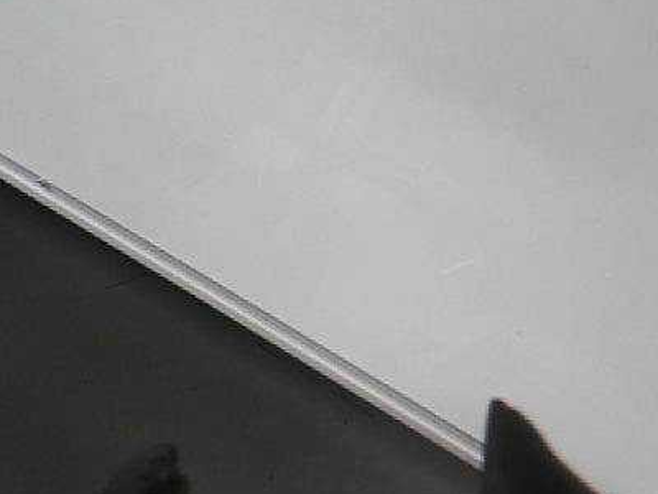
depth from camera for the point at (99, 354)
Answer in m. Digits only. 1.006
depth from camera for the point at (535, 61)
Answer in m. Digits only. 0.348
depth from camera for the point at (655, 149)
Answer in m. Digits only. 0.341
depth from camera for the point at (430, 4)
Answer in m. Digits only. 0.358
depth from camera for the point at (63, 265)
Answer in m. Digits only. 1.043
